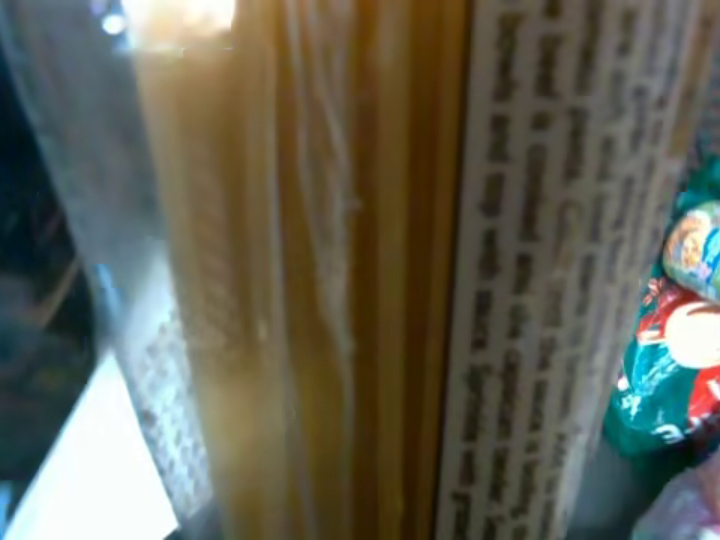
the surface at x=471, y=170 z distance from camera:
4.8cm
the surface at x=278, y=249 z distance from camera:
5.2cm
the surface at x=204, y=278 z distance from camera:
5.5cm
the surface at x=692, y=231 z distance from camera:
34.1cm
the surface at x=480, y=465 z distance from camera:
6.0cm
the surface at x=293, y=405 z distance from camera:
5.9cm
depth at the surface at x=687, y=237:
34.2cm
